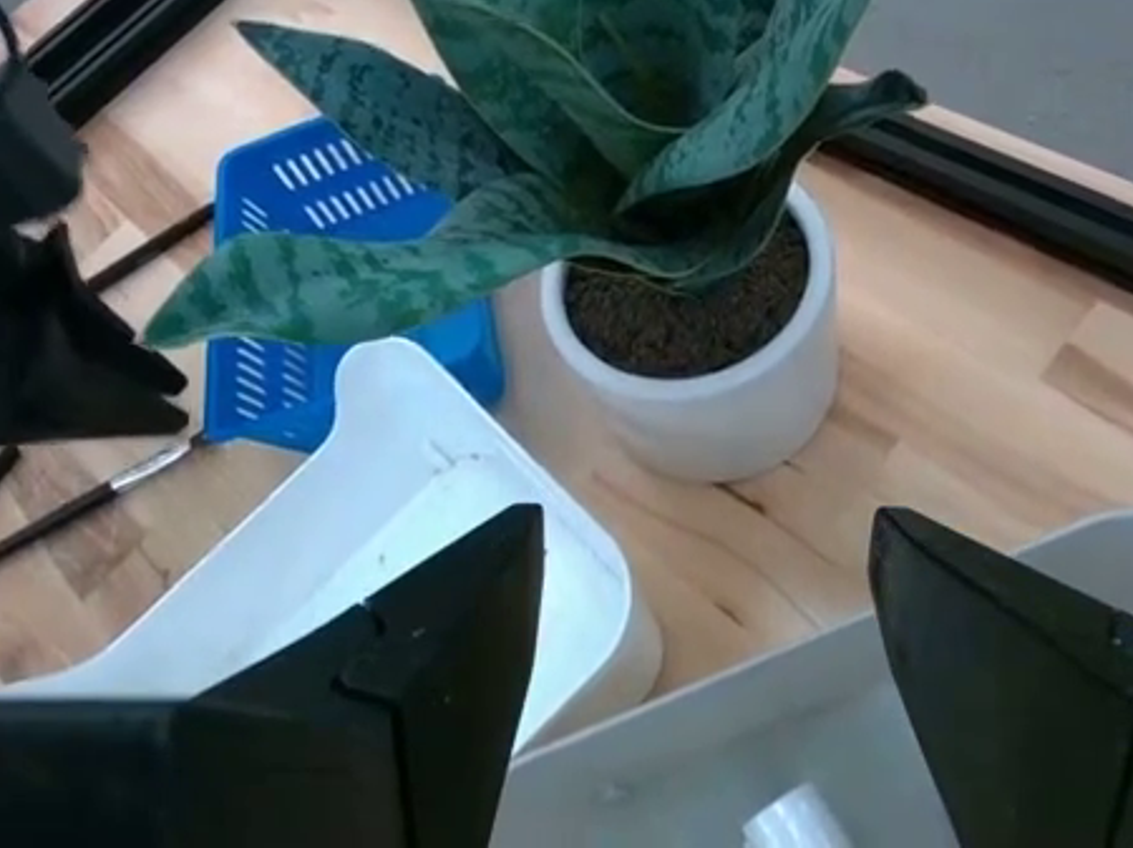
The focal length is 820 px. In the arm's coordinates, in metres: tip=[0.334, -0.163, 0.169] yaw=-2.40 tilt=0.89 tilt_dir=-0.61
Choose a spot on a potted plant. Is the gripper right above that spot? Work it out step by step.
Potted plant: at (628, 127)
Going straight down, the gripper lands at: (798, 697)
Offset right in the picture ~ -0.015 m
Offset up in the picture ~ 0.093 m
Picture right, in the arm's axes = (cos(yaw), sin(yaw)) = (cos(-2.40), sin(-2.40)) = (-0.737, -0.675)
Picture up, in the arm's axes = (-sin(yaw), cos(yaw)) = (0.675, -0.737)
Move = offset right * picture right + offset up * picture up = -0.015 * (-0.737, -0.675) + 0.093 * (0.675, -0.737) = (0.074, -0.058) m
New position = tip + move = (0.334, -0.163) + (0.074, -0.058) = (0.408, -0.221) m
Length of the move = sqrt(0.074**2 + (-0.058)**2) = 0.094 m
Lined up (within 0.02 m)? 0.094 >= 0.02, so no
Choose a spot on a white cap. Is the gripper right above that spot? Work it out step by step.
White cap: at (796, 811)
Going straight down, the gripper lands at: (798, 697)
Offset right in the picture ~ -0.004 m
Offset up in the picture ~ -0.027 m
Picture right, in the arm's axes = (cos(yaw), sin(yaw)) = (cos(-2.40), sin(-2.40)) = (-0.737, -0.675)
Picture up, in the arm's axes = (-sin(yaw), cos(yaw)) = (0.675, -0.737)
Move = offset right * picture right + offset up * picture up = -0.004 * (-0.737, -0.675) + (-0.027) * (0.675, -0.737) = (-0.015, 0.023) m
New position = tip + move = (0.334, -0.163) + (-0.015, 0.023) = (0.319, -0.140) m
Length of the move = sqrt((-0.015)**2 + 0.023**2) = 0.027 m
Lined up (within 0.02 m)? 0.027 >= 0.02, so no
